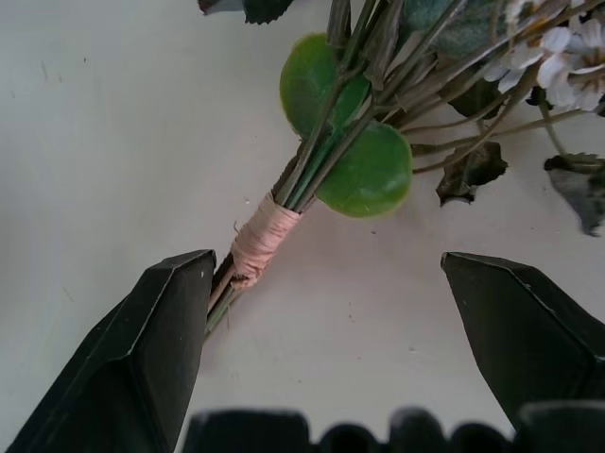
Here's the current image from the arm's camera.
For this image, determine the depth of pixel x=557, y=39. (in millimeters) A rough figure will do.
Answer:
99 mm
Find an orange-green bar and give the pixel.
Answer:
I can't spot any orange-green bar.
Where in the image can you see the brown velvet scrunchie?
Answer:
This photo doesn't show any brown velvet scrunchie.
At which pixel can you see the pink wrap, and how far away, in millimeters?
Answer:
x=257, y=241, 119 mm
